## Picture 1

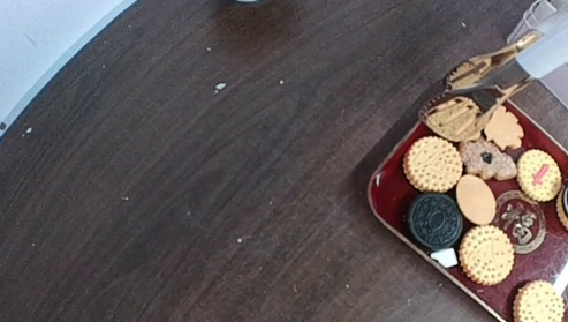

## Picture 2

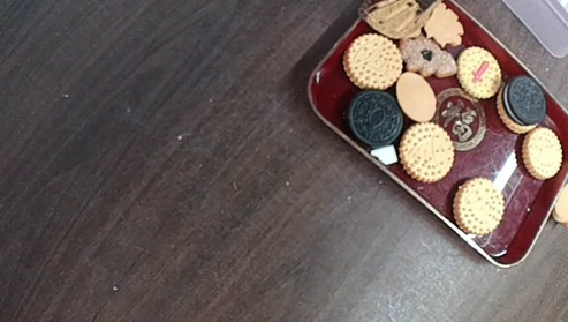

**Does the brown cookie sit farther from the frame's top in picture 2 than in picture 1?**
no

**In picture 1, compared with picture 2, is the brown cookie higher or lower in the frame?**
lower

